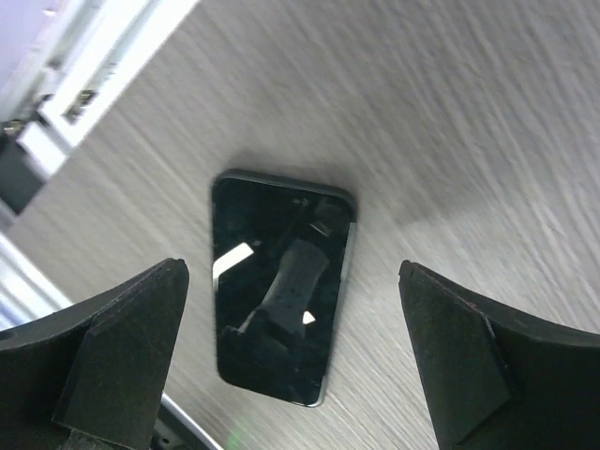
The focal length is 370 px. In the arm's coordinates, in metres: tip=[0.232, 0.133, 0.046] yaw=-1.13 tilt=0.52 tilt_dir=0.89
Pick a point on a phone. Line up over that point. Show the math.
Phone: pixel (282, 230)
Spot straight below the gripper: (309, 239)
Gap right in the image ~ -0.013 m
Gap up in the image ~ 0.003 m
Image right, in the arm's axes = (cos(yaw), sin(yaw)) = (cos(-1.13), sin(-1.13)) = (0.427, -0.904)
Image up, in the arm's axes = (-sin(yaw), cos(yaw)) = (0.904, 0.427)
Move = gap right * image right + gap up * image up = -0.013 * (0.427, -0.904) + 0.003 * (0.904, 0.427) = (-0.003, 0.013) m
New position = tip + move = (0.232, 0.133) + (-0.003, 0.013) = (0.229, 0.146) m
Distance to move = sqrt((-0.003)**2 + 0.013**2) = 0.013 m
Lined up to begin with (within 0.02 m)? 0.013 < 0.02, so yes
